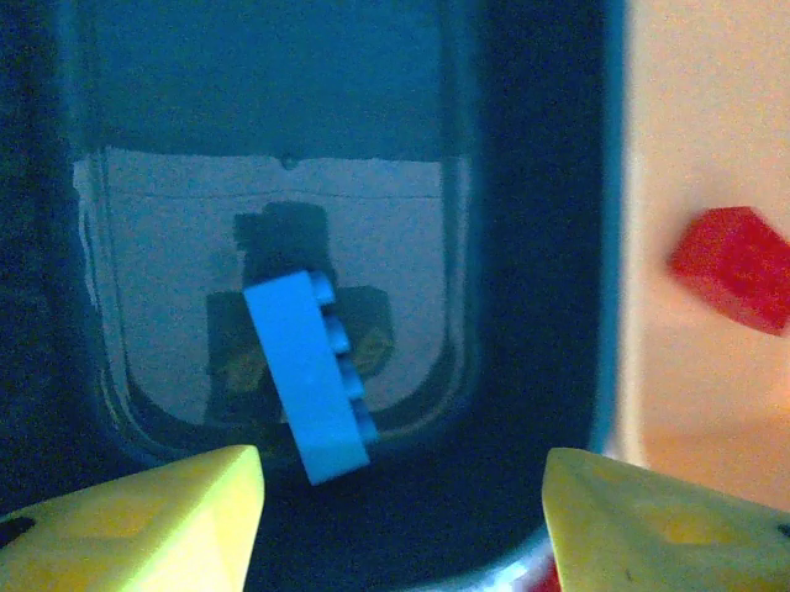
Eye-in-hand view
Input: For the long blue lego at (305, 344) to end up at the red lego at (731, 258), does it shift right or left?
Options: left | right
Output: right
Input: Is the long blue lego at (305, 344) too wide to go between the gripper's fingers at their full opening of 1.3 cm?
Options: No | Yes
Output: Yes
